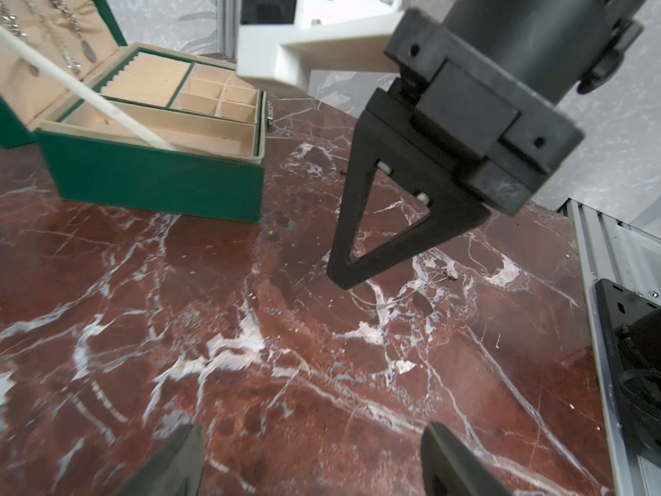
1. how do i move the hand so it points straight at the lid, left/right and up/down
I need it in cm.
Jog 22.4 cm left and 9.6 cm up.
2. how do i move the hand so it points straight at the dark green jewelry box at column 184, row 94, left/right and up/down
I need it in cm.
Jog 13.4 cm left and 9.7 cm up.
3. What's the depth to the dark green jewelry box in cm?
I'd estimate 32.2 cm.
4. From the tips of the fingers, how far forward along the approach axis is the lid in cm?
19.0 cm from the fingertips.
